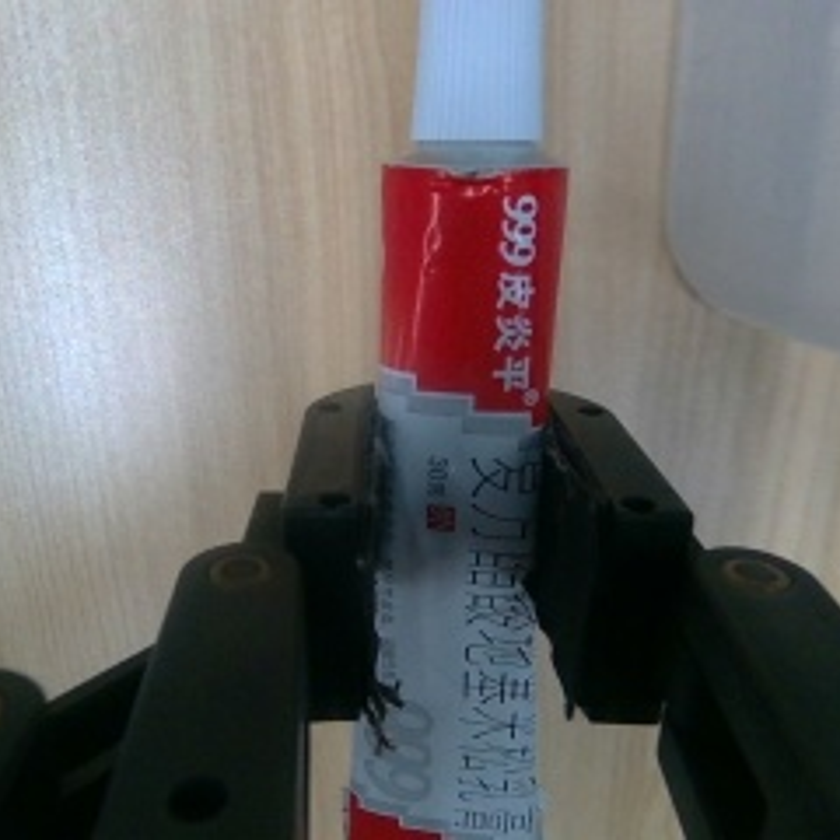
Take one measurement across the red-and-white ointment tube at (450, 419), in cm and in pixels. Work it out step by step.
Real size ~ 1.9 cm
Endpoints: (384, 417), (541, 423)
Size in pixels = sqrt((541 - 384)**2 + (423 - 417)**2) = 157 px
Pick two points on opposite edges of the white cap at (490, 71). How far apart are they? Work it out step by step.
Real size ~ 1.4 cm
Endpoints: (418, 71), (540, 71)
Size in pixels = 540 - 418 = 122 px
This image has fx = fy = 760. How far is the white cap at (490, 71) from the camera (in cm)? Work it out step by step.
Depth = focal length * real size / size in pixels = 760 * 1.4 / 122 = 8.7 cm
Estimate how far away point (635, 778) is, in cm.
21.3
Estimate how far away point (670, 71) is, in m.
0.16
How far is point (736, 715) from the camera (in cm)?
6.2
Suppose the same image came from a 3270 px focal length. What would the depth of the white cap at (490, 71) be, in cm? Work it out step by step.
Depth = focal length * real size / size in pixels = 3270 * 1.4 / 122 = 37.5 cm
